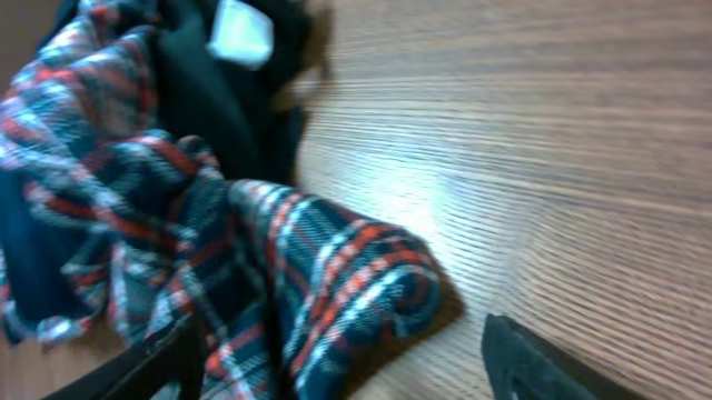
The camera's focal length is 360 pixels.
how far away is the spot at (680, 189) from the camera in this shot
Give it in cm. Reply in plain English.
Close to 10.2 centimetres.
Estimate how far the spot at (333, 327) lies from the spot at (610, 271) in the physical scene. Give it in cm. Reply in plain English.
It comes to 8.7 centimetres.
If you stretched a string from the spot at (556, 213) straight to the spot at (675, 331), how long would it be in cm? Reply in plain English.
They're about 4.2 centimetres apart.
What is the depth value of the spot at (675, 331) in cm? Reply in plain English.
Close to 9.3 centimetres.
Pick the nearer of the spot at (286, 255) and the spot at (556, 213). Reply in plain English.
The spot at (556, 213) is nearer the lens.
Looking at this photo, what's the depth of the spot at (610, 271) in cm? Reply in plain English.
Estimated at 10.5 centimetres.
